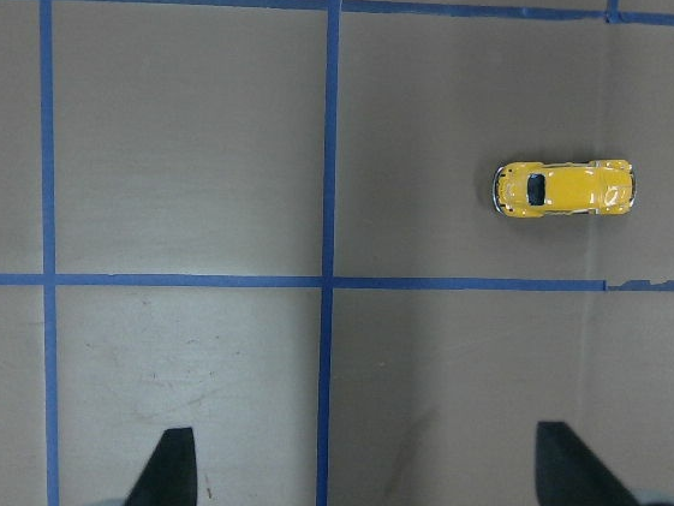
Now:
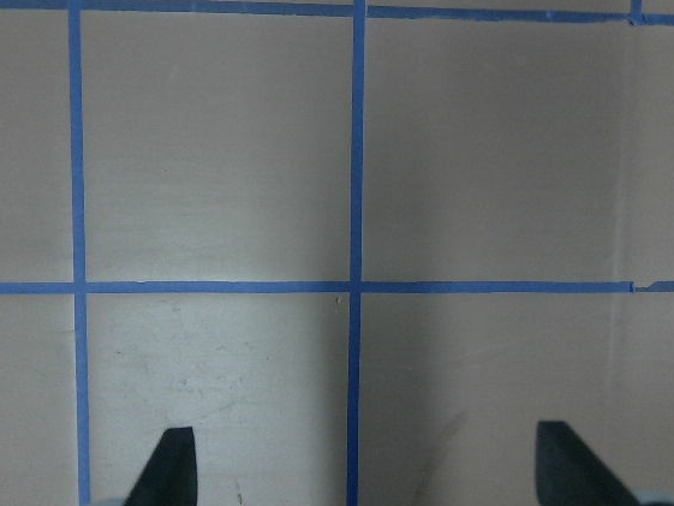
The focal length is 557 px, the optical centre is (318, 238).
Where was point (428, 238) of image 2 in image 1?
[400, 234]
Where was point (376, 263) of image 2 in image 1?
[349, 259]
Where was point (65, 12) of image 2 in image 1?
[36, 2]
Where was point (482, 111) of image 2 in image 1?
[456, 107]
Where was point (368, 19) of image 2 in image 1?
[342, 13]
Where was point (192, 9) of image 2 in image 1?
[165, 0]
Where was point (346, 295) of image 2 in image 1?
[318, 290]
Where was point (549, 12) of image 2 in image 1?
[525, 9]
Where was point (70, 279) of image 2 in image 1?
[39, 270]
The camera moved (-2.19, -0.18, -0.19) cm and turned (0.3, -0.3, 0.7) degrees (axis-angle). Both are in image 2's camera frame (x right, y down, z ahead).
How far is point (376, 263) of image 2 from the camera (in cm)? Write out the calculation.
Match in image 1: (349, 259)
Lens distortion: small
Corrected for the turn = (349, 259) rotated by (-0.3, 0.3, -0.7) degrees = (352, 262)
Parallax in x = 352 - 376 = -24 px
Pixels from centre = 352 - 318 = 34 px
Depth = (focal length * move right - pixels from centre * move ahead) / parallax = (557 * (-2.19) - 34 * (-0.19)) / (-24) = (-1219.83 - (-6.46)) / (-24) = -1213.37 / (-24) = 50.6 cm
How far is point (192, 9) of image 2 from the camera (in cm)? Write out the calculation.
Match in image 1: (165, 0)
Lens distortion: small
Corrected for the turn = (165, 0) rotated by (-0.3, 0.3, -0.7) degrees = (166, 6)
Parallax in x = 166 - 192 = -26 px
Pixels from centre = 166 - 318 = -152 px
Depth = (focal length * move right - pixels from centre * move ahead) / parallax = (557 * (-2.19) - (-152) * (-0.19)) / (-26) = (-1219.83 - 28.88) / (-26) = -1248.71 / (-26) = 48.0 cm
